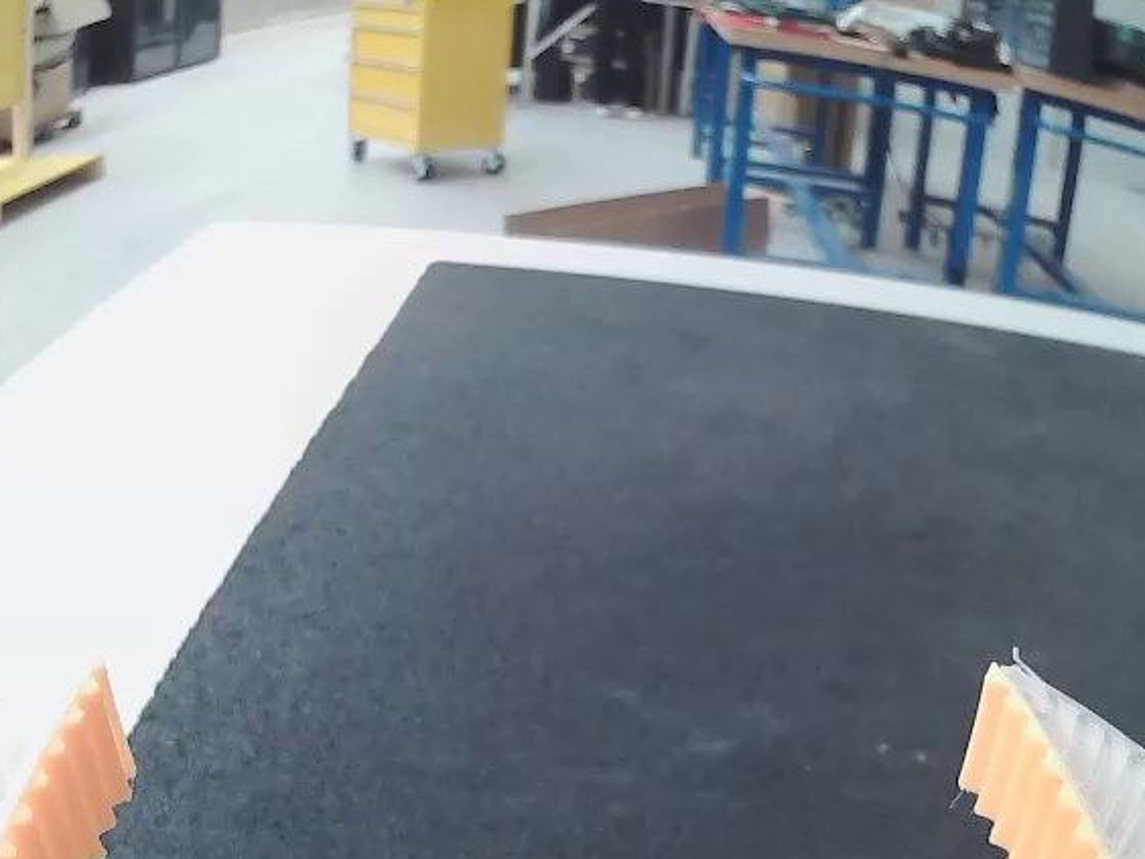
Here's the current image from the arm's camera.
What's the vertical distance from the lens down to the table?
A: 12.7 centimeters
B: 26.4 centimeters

B

